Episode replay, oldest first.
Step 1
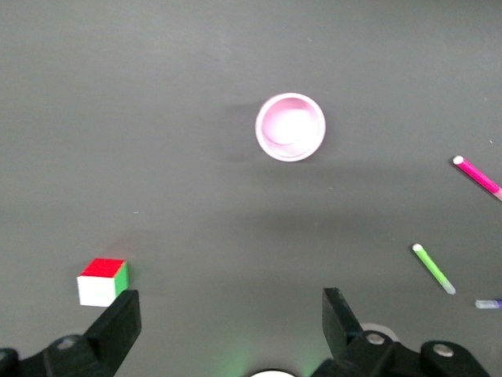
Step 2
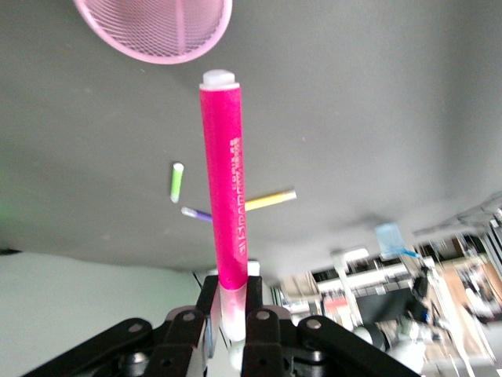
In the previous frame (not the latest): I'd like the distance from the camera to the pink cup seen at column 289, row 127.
I'd say 19.7in.
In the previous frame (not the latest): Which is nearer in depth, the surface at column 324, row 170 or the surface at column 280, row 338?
The surface at column 324, row 170 is closer to the camera.
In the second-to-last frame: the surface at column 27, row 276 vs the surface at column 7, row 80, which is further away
The surface at column 27, row 276 is the more distant one.
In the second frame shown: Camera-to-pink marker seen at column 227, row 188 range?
Around 4.7in.
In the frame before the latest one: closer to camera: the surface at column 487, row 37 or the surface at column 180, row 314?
The surface at column 487, row 37 is closest.
